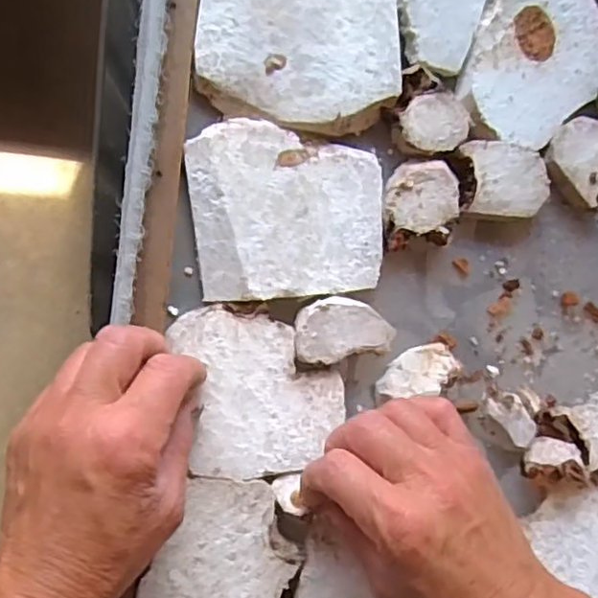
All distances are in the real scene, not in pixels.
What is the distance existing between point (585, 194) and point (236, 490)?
26.5cm

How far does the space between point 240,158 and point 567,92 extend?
0.205m

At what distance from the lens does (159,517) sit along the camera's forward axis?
0.900 ft

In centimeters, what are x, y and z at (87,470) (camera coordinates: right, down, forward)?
(-8.3, 6.7, 25.5)

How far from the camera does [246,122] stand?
0.343 meters

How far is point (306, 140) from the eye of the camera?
362 mm

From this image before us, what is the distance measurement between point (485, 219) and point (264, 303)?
0.566 ft

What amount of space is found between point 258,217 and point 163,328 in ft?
0.250

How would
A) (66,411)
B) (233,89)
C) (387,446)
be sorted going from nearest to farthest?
(66,411)
(387,446)
(233,89)

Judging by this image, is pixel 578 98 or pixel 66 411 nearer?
pixel 66 411

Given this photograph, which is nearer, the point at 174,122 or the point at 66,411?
the point at 66,411

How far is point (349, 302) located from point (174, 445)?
120 mm

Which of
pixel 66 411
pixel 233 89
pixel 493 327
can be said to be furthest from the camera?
pixel 493 327

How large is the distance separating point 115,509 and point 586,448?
269 millimetres

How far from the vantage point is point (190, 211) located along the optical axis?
34.3cm

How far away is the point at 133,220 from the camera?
0.325 metres

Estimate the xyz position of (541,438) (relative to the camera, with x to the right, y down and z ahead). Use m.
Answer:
(0.142, 0.081, 0.393)

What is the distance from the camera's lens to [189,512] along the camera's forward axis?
0.333 metres

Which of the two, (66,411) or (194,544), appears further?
(194,544)

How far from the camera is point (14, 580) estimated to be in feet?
0.832

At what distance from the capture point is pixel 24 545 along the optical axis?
0.258 metres

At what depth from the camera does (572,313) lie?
0.407 metres

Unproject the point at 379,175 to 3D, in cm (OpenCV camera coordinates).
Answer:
(4.5, -6.9, 37.2)
